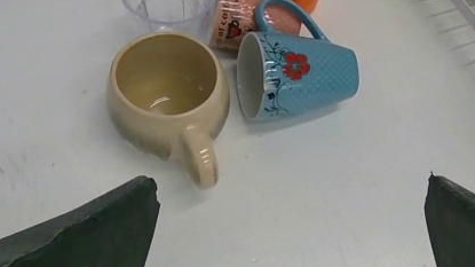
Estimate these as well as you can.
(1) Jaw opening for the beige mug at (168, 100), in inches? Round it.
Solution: roughly 4 inches
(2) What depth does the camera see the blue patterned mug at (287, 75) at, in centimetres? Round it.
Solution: roughly 39 centimetres
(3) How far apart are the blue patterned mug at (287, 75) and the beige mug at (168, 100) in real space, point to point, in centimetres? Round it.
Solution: roughly 12 centimetres
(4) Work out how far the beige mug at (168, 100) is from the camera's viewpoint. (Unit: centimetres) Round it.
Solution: roughly 42 centimetres
